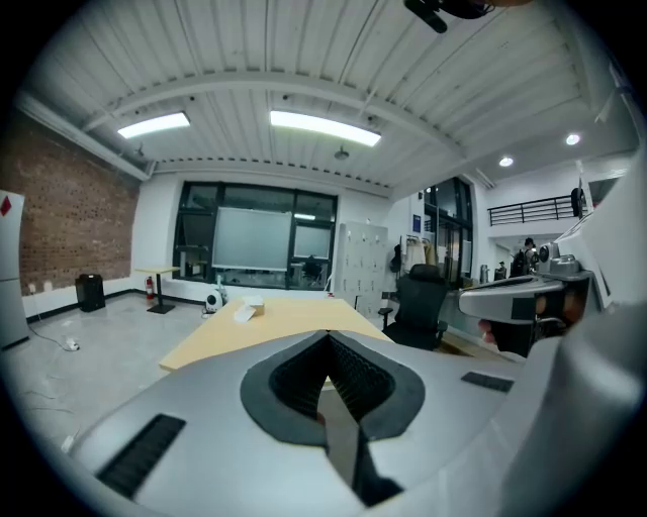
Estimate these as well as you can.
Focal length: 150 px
From where the picture was taken, point (257, 336) is about sixty-three centimetres away.
Between point (348, 182) and point (460, 198), the greater distance from the camera belongs to point (460, 198).
Point (383, 242) is at a depth of two hundred eighty-one centimetres.
Taking depth into account, point (428, 174) and point (257, 336) are three hundred twenty-three centimetres apart.
